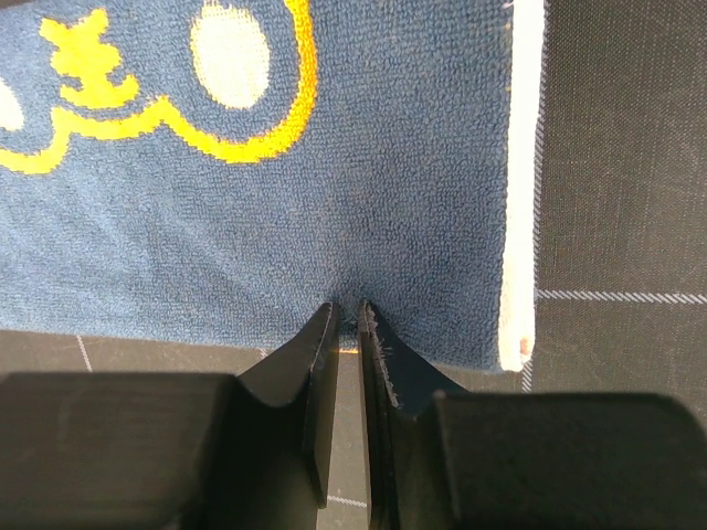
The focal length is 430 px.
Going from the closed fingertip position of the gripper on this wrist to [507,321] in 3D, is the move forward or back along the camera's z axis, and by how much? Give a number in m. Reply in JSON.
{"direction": "back", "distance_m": 0.019}

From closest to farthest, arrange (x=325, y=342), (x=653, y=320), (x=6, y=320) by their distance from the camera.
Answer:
(x=325, y=342), (x=653, y=320), (x=6, y=320)

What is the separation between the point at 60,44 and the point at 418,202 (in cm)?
12.4

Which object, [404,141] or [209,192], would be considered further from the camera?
[209,192]

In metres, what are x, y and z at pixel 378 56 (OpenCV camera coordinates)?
(0.006, -0.054, 0.112)

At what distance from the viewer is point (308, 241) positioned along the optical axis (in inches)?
5.49

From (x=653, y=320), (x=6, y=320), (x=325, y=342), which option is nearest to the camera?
(x=325, y=342)

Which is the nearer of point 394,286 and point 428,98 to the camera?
point 428,98

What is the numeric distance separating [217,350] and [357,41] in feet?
0.46

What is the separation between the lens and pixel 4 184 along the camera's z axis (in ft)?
0.55

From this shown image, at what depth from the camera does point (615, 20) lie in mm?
109

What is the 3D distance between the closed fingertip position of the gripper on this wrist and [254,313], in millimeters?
34

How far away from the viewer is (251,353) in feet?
0.61

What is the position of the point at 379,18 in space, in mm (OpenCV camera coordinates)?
(6, -62, 109)

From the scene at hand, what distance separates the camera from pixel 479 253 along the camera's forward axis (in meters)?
0.12

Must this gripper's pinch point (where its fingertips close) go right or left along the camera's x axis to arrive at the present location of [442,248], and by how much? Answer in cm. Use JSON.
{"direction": "right", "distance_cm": 2.8}

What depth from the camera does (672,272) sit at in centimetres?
12.4

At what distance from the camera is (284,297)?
151mm

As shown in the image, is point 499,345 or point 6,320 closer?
point 499,345

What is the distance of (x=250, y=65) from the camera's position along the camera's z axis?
121 mm

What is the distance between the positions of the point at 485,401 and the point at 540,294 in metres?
0.12

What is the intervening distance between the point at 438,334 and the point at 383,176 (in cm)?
5.3

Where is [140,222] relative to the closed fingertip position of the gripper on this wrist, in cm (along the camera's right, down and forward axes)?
(-7.4, -3.3, 0.6)

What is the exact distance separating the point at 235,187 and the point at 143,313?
0.234ft

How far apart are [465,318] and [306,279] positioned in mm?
53

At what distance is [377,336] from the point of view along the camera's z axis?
110mm

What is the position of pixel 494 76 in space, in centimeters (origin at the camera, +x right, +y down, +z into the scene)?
(3.5, -4.7, 10.8)
